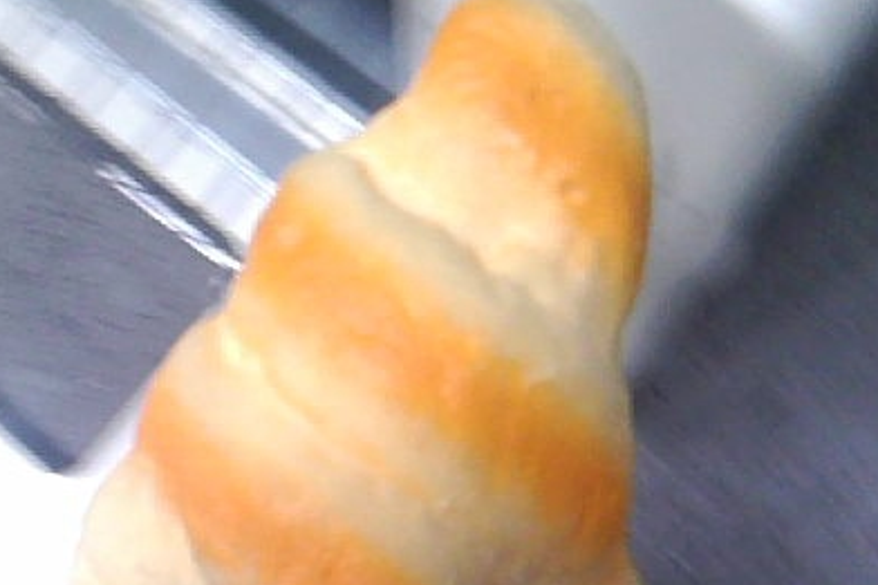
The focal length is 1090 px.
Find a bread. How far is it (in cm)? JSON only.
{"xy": [372, 489], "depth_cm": 10.0}
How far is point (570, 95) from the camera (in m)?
0.11
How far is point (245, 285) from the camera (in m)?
0.11
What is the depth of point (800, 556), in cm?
32.3
